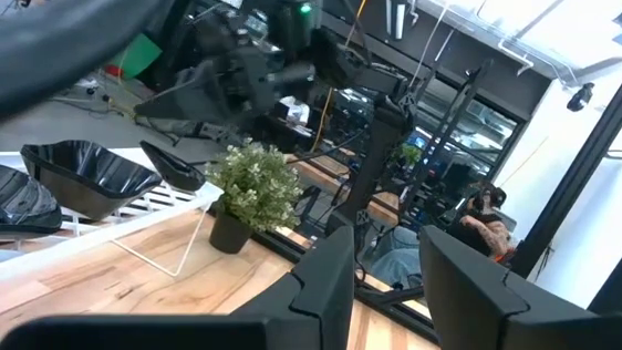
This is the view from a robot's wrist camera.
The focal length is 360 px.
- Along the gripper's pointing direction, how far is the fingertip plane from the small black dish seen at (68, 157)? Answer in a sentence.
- Ignoring sideways offset, the small black dish seen at (68, 157) is ahead of the fingertips along the gripper's pointing direction by 10.1 inches.
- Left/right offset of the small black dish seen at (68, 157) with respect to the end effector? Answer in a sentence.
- The left/right gap between the gripper fingers and the small black dish seen at (68, 157) measures 12.2 inches left.
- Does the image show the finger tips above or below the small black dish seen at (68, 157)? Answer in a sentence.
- The finger tips appear below the small black dish seen at (68, 157) in the image.
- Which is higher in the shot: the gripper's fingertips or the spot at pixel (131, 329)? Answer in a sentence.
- The gripper's fingertips are higher in the shot.
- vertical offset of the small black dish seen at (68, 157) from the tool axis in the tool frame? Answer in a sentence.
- The up/down offset of the small black dish seen at (68, 157) from the tool axis, in gripper coordinates, is 1.8 inches down.
